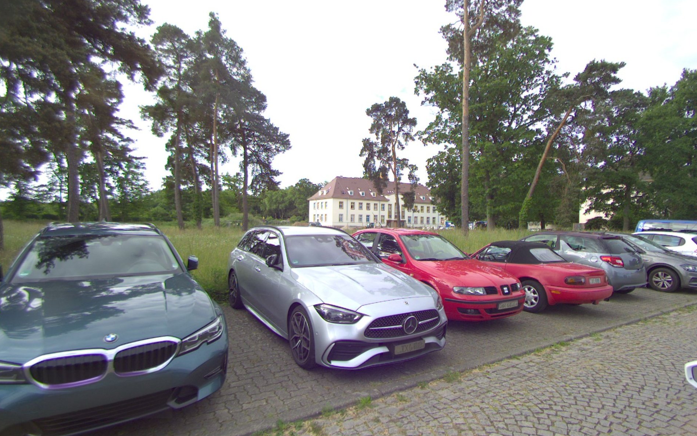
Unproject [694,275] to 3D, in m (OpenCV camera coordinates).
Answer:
(8.68, 1.38, 8.95)

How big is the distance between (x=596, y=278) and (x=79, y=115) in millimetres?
12476

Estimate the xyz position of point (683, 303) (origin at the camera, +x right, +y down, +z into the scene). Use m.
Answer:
(7.18, 1.76, 7.65)

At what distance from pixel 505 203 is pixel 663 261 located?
126 ft

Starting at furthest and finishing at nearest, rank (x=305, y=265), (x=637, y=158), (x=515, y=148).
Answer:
(x=637, y=158) → (x=515, y=148) → (x=305, y=265)

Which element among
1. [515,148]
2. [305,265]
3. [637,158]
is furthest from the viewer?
[637,158]

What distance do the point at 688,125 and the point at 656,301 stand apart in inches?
2403

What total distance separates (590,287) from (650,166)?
2409 inches

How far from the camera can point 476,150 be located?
49195mm

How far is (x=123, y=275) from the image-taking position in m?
3.51

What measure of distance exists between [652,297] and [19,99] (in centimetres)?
1423

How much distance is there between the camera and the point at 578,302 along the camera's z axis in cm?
729

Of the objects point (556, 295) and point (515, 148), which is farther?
point (515, 148)

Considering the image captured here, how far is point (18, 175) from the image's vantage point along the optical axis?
28.3 feet

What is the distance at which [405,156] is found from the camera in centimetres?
5919

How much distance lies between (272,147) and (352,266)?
47593 millimetres

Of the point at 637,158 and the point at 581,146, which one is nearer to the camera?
the point at 581,146

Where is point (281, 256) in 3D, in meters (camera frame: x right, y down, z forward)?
(-0.89, 0.49, 4.80)

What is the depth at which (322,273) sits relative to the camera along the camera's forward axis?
422 centimetres

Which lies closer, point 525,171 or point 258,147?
point 525,171

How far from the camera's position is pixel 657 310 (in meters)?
6.99

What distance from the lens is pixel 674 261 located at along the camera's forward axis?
358 inches

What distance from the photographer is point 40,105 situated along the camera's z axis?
7.38m
